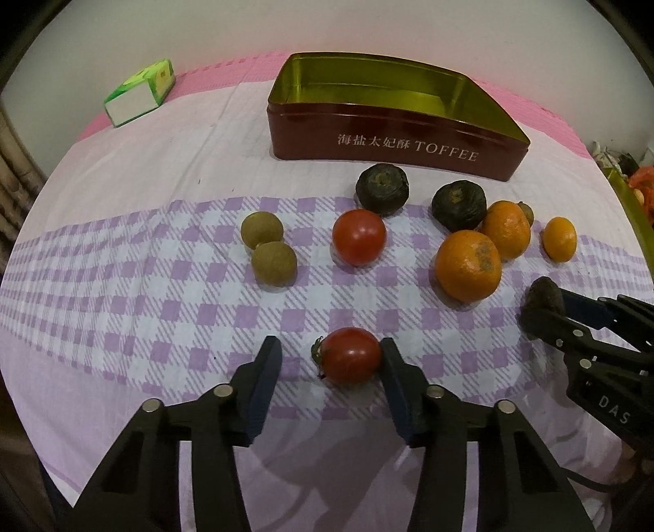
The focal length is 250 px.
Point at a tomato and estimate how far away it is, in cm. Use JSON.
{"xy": [359, 229], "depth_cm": 13.4}
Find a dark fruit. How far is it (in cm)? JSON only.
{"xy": [460, 202], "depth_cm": 14.8}
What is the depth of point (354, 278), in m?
0.148
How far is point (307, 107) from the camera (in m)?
0.144
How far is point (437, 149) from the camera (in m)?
0.174
